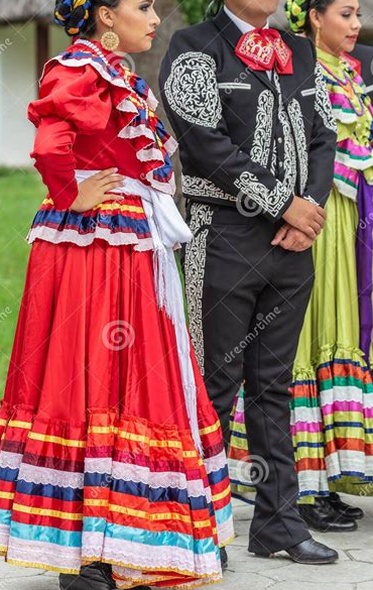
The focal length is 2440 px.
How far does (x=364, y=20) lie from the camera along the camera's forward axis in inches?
1721

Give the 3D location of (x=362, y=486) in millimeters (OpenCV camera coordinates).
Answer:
(706, 769, 9808)

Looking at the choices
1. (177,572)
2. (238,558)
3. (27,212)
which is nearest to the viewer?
(177,572)

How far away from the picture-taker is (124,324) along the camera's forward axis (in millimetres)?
7510

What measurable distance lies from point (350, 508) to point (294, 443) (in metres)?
0.50

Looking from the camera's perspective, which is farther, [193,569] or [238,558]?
[238,558]

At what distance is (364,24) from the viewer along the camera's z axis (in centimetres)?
4447

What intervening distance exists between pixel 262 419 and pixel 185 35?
142 centimetres

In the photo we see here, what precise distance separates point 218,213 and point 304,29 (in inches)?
68.9

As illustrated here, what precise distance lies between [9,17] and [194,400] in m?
29.5

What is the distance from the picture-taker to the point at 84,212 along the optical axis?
7.54 m

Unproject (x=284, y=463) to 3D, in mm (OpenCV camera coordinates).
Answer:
(355, 608, 8822)

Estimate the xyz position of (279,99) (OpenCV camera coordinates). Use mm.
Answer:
(325, -682, 8505)

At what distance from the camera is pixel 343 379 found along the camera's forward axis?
956 centimetres

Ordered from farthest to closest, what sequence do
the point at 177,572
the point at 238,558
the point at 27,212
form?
the point at 27,212, the point at 238,558, the point at 177,572

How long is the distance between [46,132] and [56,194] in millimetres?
204

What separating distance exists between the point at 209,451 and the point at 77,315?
0.77m

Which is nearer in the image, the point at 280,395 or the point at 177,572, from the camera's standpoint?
the point at 177,572

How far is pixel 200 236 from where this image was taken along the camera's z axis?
859 centimetres

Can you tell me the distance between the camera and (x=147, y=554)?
7364 mm

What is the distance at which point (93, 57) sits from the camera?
748 cm

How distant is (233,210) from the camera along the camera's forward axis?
27.9ft
